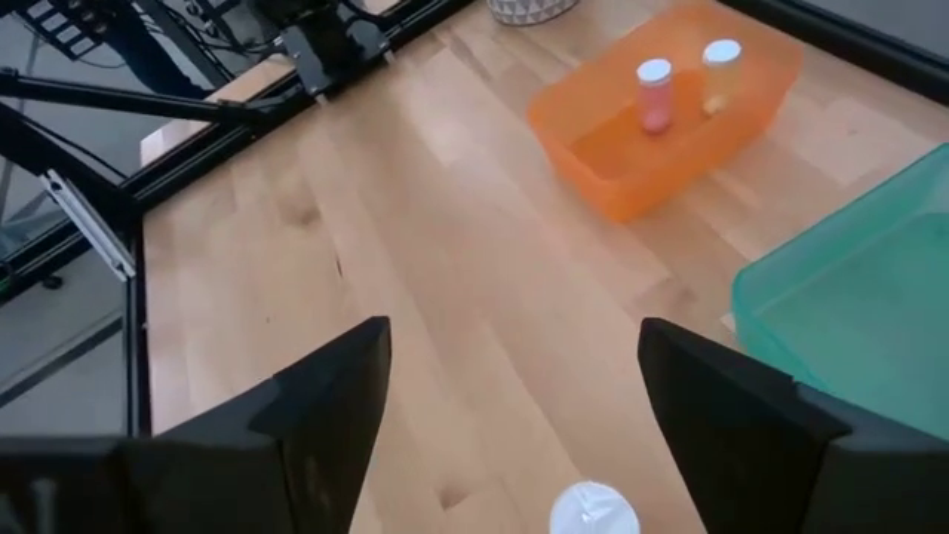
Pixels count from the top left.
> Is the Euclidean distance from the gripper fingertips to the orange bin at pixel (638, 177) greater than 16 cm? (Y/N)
Y.
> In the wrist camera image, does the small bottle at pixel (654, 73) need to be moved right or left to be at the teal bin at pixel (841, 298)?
right
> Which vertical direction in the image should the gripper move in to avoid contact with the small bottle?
down
